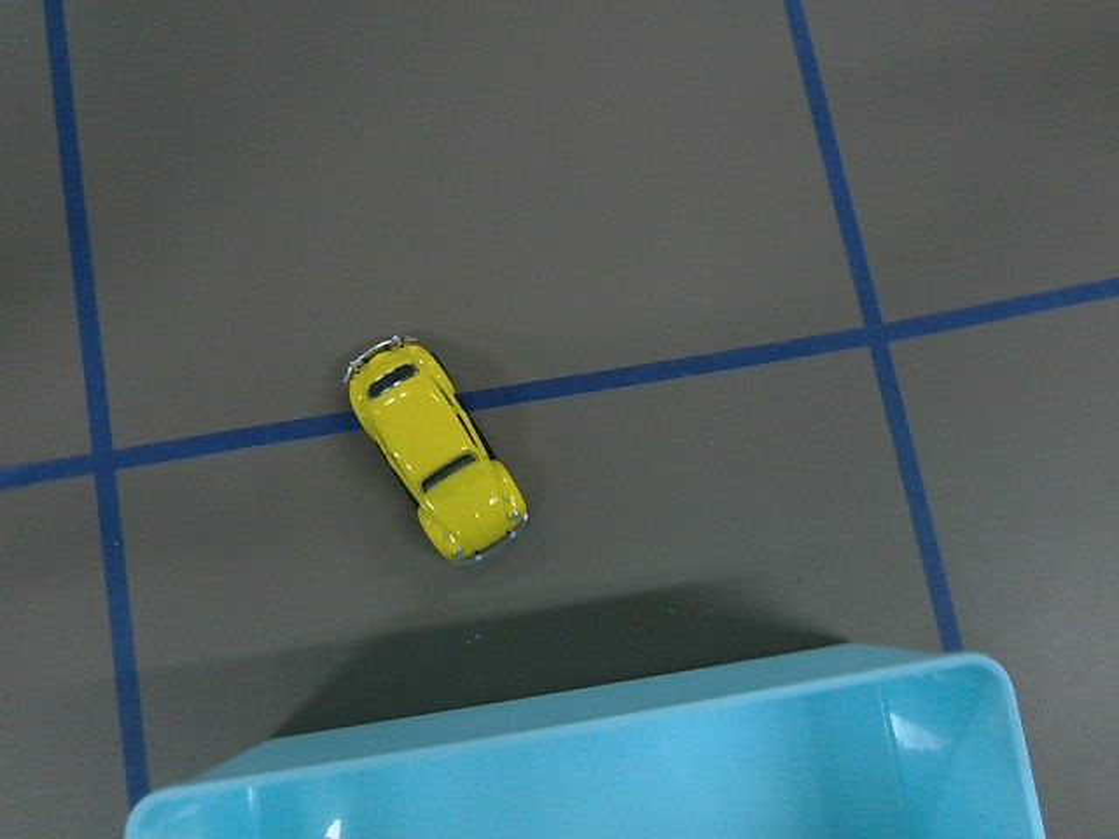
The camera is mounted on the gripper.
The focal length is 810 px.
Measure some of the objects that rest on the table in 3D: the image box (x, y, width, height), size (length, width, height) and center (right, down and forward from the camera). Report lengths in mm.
1. yellow toy car: [343, 336, 185, 227]; [114, 46, 33]; [-60, 13, 389] mm

